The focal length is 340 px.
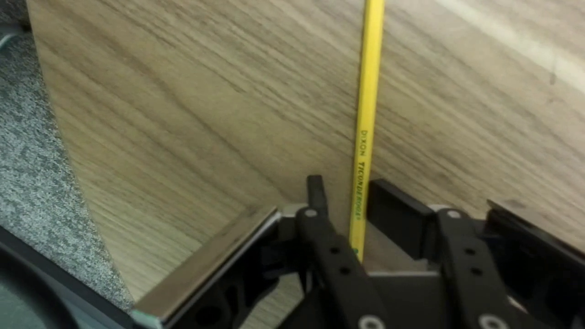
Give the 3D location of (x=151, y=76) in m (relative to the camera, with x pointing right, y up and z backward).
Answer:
(-0.069, 0.044, -0.164)

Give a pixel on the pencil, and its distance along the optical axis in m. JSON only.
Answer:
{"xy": [365, 130], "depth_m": 0.148}

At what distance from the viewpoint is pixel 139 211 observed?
0.631 ft

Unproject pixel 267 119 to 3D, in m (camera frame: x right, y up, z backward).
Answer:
(-0.013, 0.022, -0.160)

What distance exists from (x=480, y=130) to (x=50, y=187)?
4.000ft

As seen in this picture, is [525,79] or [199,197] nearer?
[525,79]

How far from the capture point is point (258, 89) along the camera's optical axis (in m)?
0.156

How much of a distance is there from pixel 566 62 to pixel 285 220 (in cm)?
12.5

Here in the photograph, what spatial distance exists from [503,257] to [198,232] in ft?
0.480

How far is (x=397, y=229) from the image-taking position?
140 millimetres

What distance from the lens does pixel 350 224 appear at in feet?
0.555

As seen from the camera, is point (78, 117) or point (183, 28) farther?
point (78, 117)

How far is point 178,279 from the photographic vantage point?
0.092 metres

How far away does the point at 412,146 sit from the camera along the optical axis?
15.1 cm

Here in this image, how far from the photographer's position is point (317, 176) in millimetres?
159

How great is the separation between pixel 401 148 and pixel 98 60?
153 millimetres

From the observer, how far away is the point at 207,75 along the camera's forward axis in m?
0.159

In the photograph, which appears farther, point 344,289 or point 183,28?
point 183,28
